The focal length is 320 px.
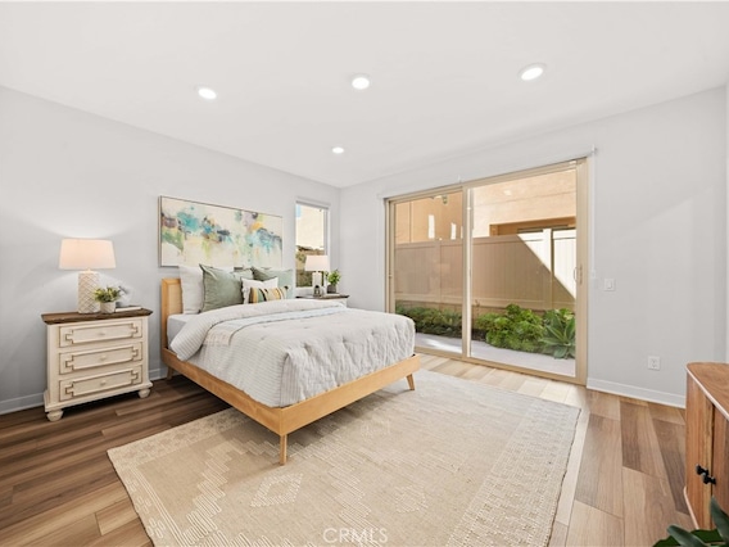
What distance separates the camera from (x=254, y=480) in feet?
5.40

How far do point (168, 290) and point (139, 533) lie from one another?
7.68 feet

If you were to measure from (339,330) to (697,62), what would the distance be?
3020 mm

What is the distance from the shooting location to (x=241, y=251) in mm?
3852

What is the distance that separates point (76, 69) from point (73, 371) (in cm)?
215

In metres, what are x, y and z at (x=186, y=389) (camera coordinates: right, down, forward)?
(-1.62, 1.05, 2.90)

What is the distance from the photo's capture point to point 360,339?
2308 millimetres

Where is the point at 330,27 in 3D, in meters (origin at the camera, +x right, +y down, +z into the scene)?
(-0.20, -1.42, 1.86)

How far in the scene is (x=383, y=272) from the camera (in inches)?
182

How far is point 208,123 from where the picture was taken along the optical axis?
3020 mm

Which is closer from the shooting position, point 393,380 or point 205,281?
point 393,380

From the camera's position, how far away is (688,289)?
2.56 metres

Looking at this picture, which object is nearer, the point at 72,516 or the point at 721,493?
the point at 721,493

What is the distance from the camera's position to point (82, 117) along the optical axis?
2.77 metres

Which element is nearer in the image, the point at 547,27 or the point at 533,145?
the point at 547,27

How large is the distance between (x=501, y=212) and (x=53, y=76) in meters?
4.12

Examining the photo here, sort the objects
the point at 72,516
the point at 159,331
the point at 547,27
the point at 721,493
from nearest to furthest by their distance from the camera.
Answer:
the point at 721,493 → the point at 72,516 → the point at 547,27 → the point at 159,331

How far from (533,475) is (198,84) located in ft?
11.1

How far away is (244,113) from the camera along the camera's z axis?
9.33 feet

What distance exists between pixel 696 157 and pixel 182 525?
13.4 ft

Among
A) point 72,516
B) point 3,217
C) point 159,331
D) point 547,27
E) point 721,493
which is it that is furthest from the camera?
point 159,331

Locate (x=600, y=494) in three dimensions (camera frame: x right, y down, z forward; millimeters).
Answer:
(1155, 1088, 1592)

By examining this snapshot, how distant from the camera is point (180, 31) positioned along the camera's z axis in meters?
1.88
